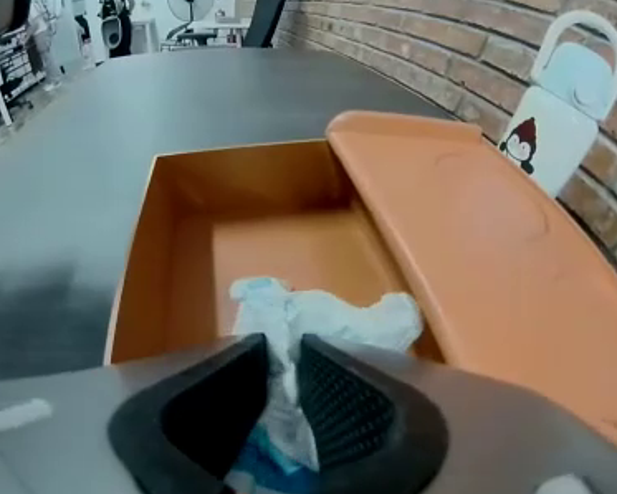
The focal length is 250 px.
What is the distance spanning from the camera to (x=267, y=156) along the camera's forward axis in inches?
6.13

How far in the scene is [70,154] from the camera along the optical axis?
21.5cm

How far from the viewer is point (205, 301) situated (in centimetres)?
14.4

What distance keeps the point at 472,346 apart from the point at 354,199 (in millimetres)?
142

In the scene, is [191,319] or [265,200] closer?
[191,319]

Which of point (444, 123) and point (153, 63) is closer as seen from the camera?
point (444, 123)

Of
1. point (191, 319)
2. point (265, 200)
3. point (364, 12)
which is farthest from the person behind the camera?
point (364, 12)

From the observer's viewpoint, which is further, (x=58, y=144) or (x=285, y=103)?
(x=285, y=103)

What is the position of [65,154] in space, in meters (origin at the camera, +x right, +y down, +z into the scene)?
(-0.299, -0.106, 0.213)

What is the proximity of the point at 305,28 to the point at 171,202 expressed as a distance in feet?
4.31

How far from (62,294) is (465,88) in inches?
25.80

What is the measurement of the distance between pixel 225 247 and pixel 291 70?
55.8 cm

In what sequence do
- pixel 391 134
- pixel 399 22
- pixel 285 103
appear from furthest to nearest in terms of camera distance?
pixel 399 22 → pixel 285 103 → pixel 391 134

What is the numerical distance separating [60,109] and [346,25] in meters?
0.89

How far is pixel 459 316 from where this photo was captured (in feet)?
0.27

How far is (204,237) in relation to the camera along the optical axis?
0.558 feet

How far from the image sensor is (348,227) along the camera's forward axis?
19.1cm

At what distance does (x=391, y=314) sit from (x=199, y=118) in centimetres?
33.5

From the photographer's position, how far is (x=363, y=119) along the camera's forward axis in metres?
0.15

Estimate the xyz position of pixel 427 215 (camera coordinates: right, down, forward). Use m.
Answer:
(0.057, -0.014, 0.114)

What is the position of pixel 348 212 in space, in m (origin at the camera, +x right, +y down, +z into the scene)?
(0.032, -0.028, 0.200)

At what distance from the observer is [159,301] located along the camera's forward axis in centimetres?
12.7

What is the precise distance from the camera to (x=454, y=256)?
0.10 m
